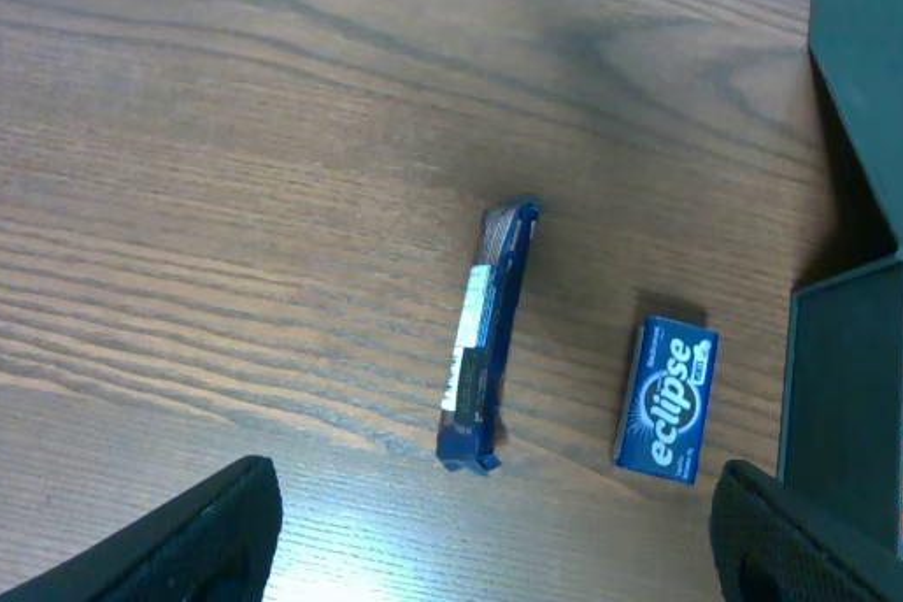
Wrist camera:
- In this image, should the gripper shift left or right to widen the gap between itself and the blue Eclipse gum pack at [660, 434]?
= left
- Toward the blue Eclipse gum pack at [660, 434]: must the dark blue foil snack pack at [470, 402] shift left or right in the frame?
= right
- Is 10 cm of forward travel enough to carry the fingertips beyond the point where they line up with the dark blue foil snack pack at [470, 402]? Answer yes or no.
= No.
